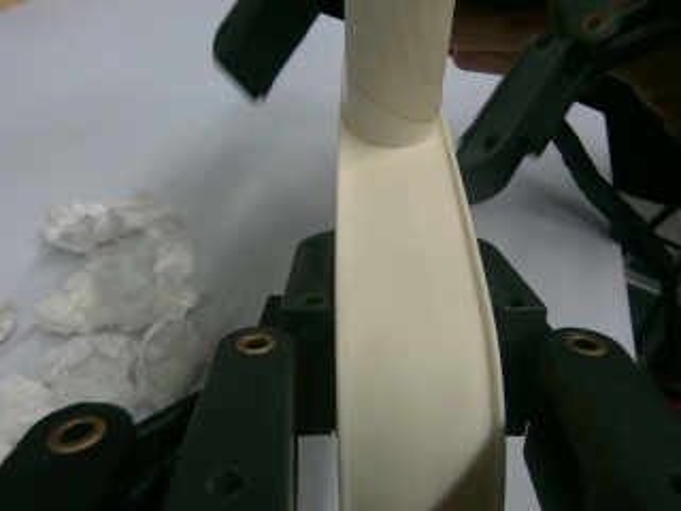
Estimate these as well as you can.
- Which is farther out, pixel (x=490, y=343) or pixel (x=107, y=141)?
= pixel (x=107, y=141)
- Which is farther out, pixel (x=526, y=184) or pixel (x=113, y=345)?
= pixel (x=526, y=184)
- Which is farther out, pixel (x=156, y=394) or pixel (x=356, y=122)?
= pixel (x=156, y=394)
- how far is pixel (x=156, y=394) from pixel (x=356, y=122) in real life
Answer in inches. Round it.
= 6
- What depth would a depth sensor at the camera report for pixel (x=154, y=109), in inches? Round it.
= 13
